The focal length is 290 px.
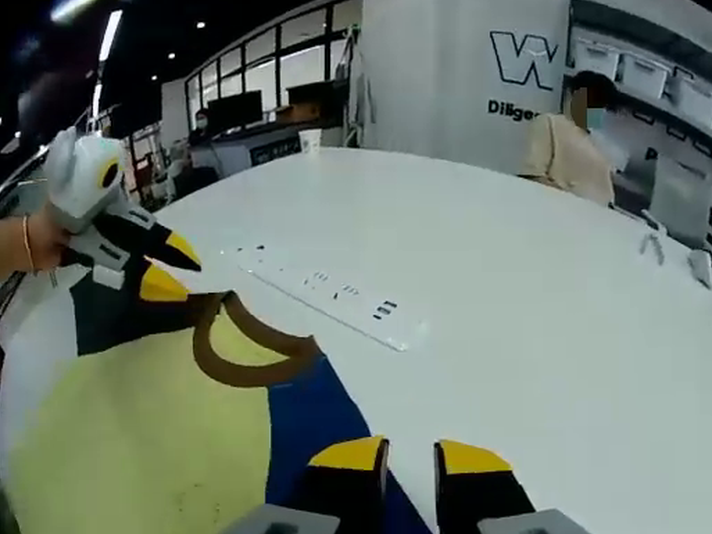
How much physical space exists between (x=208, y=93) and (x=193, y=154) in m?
3.741

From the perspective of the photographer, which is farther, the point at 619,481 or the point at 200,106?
the point at 200,106

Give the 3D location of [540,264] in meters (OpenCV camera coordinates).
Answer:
(0.220, -0.009, 0.303)

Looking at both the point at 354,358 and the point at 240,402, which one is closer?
the point at 240,402

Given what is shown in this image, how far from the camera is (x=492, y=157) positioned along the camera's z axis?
6.866 feet

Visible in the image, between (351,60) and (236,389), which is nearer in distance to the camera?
(236,389)

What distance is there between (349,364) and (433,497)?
0.375 ft

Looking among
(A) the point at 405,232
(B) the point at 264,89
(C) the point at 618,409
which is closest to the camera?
(C) the point at 618,409

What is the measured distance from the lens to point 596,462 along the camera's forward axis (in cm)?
10.9

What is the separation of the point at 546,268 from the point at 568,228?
0.551 feet

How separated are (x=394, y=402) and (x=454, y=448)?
93 mm

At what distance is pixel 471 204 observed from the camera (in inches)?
18.16

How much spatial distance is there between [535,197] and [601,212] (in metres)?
0.170

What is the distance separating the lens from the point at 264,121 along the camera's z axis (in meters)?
2.714

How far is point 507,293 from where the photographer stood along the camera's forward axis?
0.863 feet

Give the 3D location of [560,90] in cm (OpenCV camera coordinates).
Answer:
(140.6, -140.1, 149.6)

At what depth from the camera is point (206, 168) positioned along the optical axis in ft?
7.689

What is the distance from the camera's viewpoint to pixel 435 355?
209 millimetres

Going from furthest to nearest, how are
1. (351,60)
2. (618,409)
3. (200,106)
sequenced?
(200,106)
(351,60)
(618,409)

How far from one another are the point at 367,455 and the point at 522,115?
2.460 meters

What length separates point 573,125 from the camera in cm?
89.2

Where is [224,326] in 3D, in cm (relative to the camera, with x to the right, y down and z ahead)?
(-12.5, 5.1, 25.2)

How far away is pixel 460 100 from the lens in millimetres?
2025
